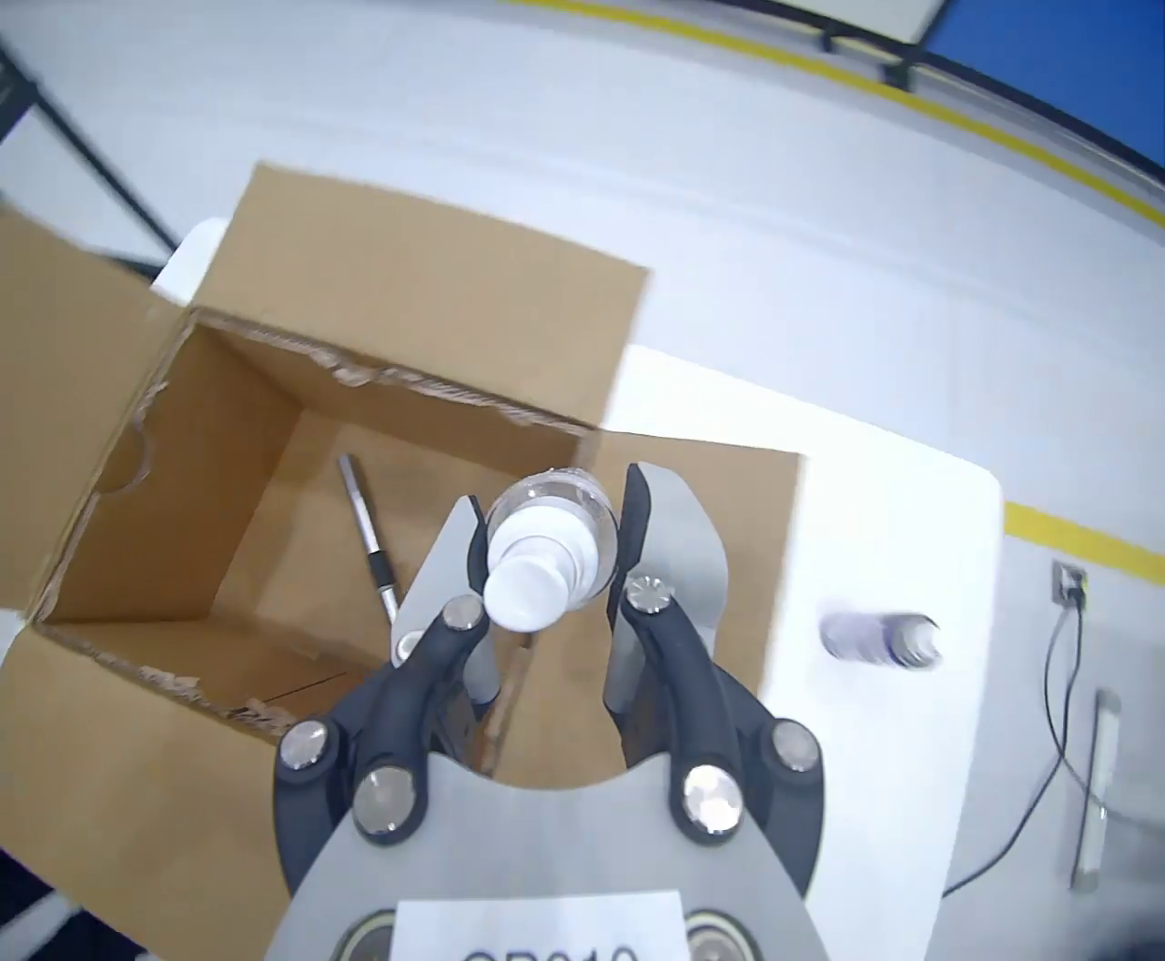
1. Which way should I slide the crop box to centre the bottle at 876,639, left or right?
Right
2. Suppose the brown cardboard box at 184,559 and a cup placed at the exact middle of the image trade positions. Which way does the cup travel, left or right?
Left
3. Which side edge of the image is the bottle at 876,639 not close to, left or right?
Left
